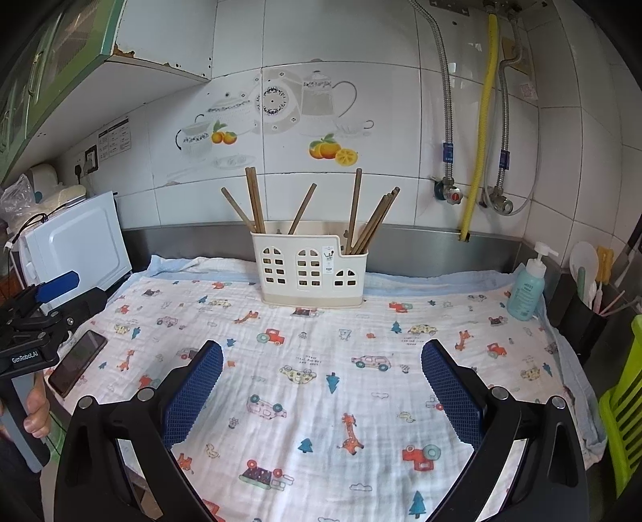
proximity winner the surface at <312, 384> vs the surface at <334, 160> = surface at <312, 384>
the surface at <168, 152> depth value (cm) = 47.9
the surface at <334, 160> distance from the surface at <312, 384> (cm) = 41.3
